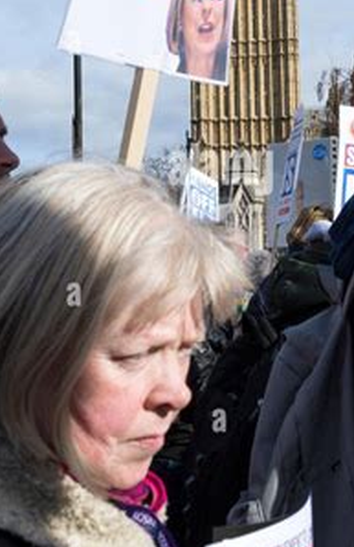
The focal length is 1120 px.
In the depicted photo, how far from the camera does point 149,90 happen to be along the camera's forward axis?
3.09m

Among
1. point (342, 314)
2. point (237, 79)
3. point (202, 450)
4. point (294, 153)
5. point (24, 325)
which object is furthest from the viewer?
point (237, 79)

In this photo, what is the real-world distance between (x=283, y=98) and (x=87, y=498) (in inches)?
2442

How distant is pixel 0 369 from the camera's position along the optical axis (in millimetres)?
1402

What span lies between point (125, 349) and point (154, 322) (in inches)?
2.2

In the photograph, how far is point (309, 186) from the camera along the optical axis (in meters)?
16.3

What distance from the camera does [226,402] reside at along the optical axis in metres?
3.26

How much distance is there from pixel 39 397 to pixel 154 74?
1.88 m

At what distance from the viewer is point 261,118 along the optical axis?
63019 mm

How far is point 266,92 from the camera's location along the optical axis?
62838 millimetres

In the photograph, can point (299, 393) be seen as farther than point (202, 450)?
No

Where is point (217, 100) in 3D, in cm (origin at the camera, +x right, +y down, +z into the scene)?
(227, -978, 6275)

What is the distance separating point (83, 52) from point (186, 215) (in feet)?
4.67

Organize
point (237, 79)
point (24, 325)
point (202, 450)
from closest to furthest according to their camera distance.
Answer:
point (24, 325) → point (202, 450) → point (237, 79)

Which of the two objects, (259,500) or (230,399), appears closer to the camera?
(259,500)

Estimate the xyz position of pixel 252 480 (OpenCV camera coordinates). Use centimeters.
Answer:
(17, 46, 251)

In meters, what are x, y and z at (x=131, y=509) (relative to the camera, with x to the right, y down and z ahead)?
(-0.06, 0.33, 1.61)

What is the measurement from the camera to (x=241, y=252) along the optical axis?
1.79m

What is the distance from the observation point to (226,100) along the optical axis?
62948mm

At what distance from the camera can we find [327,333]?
2517 millimetres

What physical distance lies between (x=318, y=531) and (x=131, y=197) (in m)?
1.07

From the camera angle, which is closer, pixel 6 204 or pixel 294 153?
pixel 6 204

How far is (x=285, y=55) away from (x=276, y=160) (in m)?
44.4
